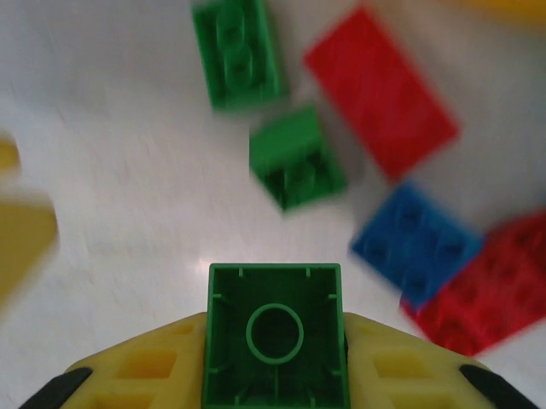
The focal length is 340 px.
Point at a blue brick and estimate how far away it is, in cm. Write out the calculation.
Pixel: (412, 243)
Opposite edges: (379, 209), (452, 277)
Size in pixels = sqrt((452 - 379)^2 + (277 - 209)^2) = 100 px
Actual size: about 3.2 cm
Distance = focal length * actual size / size in pixels = 340 * 3.2 / 100 = 10.9 cm
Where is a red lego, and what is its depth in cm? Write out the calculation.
Pixel: (397, 118)
Opposite edges: (332, 32), (426, 156)
Size in pixels = sqrt((426 - 332)^2 + (156 - 32)^2) = 156 px
Actual size: about 6.1 cm
Distance = focal length * actual size / size in pixels = 340 * 6.1 / 156 = 13.3 cm
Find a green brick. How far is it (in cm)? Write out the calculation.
Pixel: (275, 355)
Opposite edges: (206, 336), (343, 336)
Size in pixels = 343 - 206 = 137 px
Actual size: about 3.0 cm
Distance = focal length * actual size / size in pixels = 340 * 3.0 / 137 = 7.4 cm
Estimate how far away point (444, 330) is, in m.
0.13
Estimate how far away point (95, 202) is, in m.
0.20
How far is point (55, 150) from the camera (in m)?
0.21
